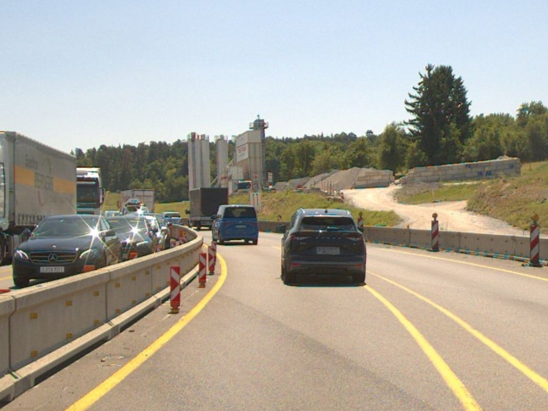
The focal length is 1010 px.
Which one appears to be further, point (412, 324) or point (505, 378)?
point (412, 324)

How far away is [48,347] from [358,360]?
122 inches

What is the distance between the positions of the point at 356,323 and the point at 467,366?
14.3ft

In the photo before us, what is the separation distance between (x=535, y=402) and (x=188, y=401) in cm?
286

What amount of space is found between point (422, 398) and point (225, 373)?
2330 mm

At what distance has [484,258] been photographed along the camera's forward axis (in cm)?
3280

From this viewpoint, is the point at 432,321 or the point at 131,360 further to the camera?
the point at 432,321

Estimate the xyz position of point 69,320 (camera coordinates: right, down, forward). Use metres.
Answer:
(-2.13, 1.15, 10.80)

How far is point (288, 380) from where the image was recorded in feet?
30.6

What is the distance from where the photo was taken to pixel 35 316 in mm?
9162

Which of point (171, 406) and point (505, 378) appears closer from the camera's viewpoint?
point (171, 406)

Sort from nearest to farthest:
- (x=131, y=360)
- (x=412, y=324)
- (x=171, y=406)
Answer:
(x=171, y=406), (x=131, y=360), (x=412, y=324)

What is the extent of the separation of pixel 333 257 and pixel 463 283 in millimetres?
2989

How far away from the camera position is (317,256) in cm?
2121

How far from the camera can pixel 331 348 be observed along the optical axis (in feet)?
37.4

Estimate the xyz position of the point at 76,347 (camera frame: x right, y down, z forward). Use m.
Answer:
(-2.04, 1.40, 10.72)

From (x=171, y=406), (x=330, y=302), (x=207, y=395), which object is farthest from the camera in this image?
(x=330, y=302)

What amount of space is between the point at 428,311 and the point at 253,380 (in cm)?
687

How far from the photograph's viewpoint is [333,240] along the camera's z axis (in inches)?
832

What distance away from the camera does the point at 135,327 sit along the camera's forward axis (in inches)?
546

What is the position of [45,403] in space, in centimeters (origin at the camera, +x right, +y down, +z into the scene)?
(-186, 154, 843)

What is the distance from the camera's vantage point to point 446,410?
7920 mm

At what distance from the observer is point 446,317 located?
14847 mm
